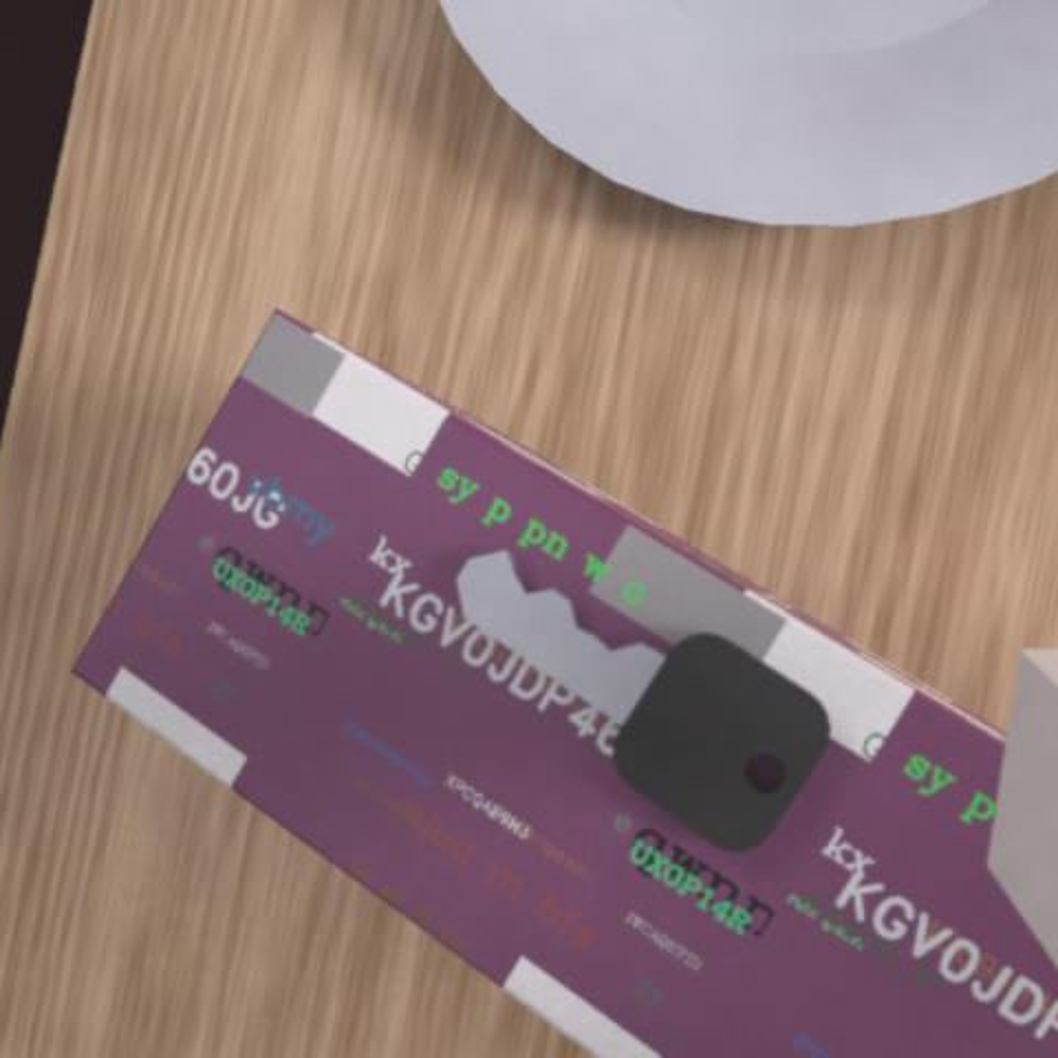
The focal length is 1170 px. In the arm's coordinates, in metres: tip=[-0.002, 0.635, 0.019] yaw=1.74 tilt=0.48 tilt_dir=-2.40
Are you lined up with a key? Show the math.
Key: pixel (666, 706)
Where the gripper would land: (570, 720)
Error right in the picture ≈ 0.011 m
Error up in the picture ≈ 0.002 m
Picture right, in the arm's axes = (cos(yaw), sin(yaw)) = (cos(1.74), sin(1.74)) = (-0.168, 0.986)
Picture up, in the arm's axes = (-sin(yaw), cos(yaw)) = (-0.986, -0.168)
Move = error right · picture right + error up · picture up = 0.011 · (-0.168, 0.986) + 0.002 · (-0.986, -0.168) = (-0.004, 0.011) m
Goal = tip + move = (-0.002, 0.635) + (-0.004, 0.011) = (-0.006, 0.646) m
Length of the move = √((-0.004)² + 0.011²) = 0.012 m
Lined up (within 0.02 m)? 0.012 < 0.02, so yes
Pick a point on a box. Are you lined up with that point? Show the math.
Box: pixel (514, 776)
Where the gripper would land: (570, 720)
Error right in the picture ≈ -0.006 m
Error up in the picture ≈ -0.006 m
Picture right, in the arm's axes = (cos(yaw), sin(yaw)) = (cos(1.74), sin(1.74)) = (-0.168, 0.986)
Picture up, in the arm's axes = (-sin(yaw), cos(yaw)) = (-0.986, -0.168)
Move = error right · picture right + error up · picture up = -0.006 · (-0.168, 0.986) + (-0.006) · (-0.986, -0.168) = (0.007, -0.005) m
Goal = tip + move = (-0.002, 0.635) + (0.007, -0.005) = (0.005, 0.630) m
Length of the move = √(0.007² + (-0.005)²) = 0.009 m
Lined up (within 0.02 m)? 0.009 < 0.02, so yes
